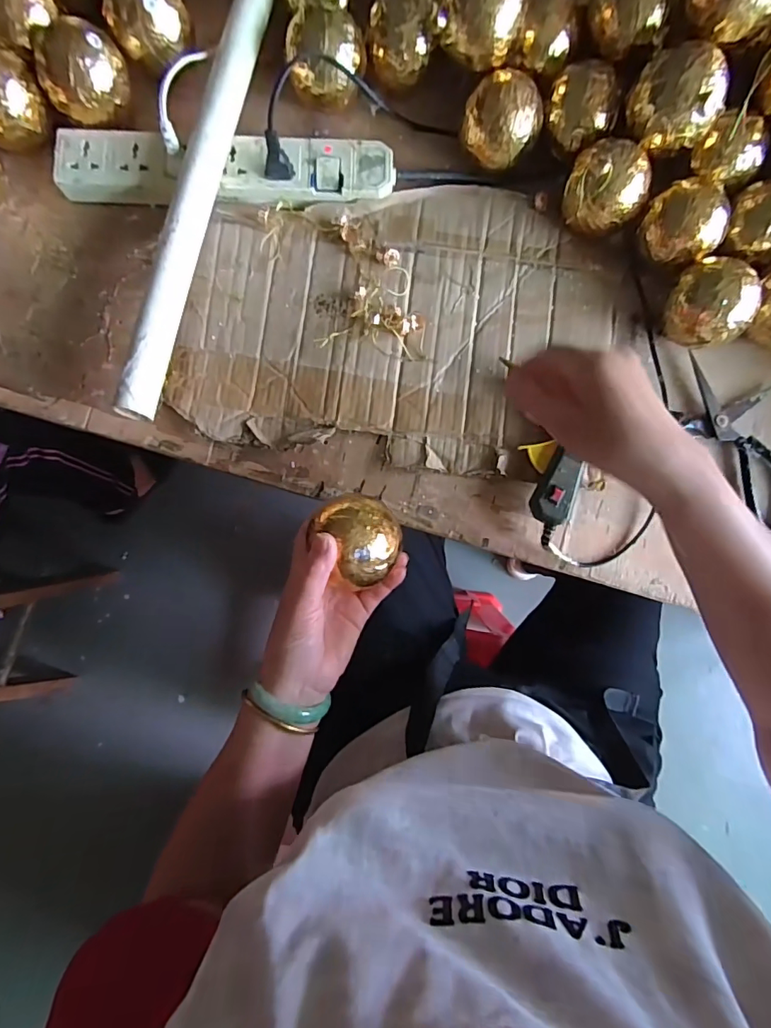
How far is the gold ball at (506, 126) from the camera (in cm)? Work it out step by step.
Edge pixels: (501, 68), (501, 171)
Actual size ≈ 9.7 cm
Apparent size = 171 − 68 = 103 px
Focal length ≈ 480 px
Distance from the camera = focal length × actual size / apparent size = 480 × 9.7 / 103 = 45.2 cm
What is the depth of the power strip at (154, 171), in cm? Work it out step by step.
Edge pixels: (52, 164), (395, 177)
Actual size ≈ 32.8 cm
Apparent size = √((395 − 52)² + (177 − 164)²) = 343 px
Distance from the camera = focal length × actual size / apparent size = 480 × 32.8 / 343 = 45.9 cm
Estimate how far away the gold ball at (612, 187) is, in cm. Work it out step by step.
Edge pixels: (607, 138), (606, 234)
Actual size ≈ 8.9 cm
Apparent size = √((607 − 606)² + (234 − 138)²) = 96 px
Distance from the camera = focal length × actual size / apparent size = 480 × 8.9 / 96 = 44.5 cm
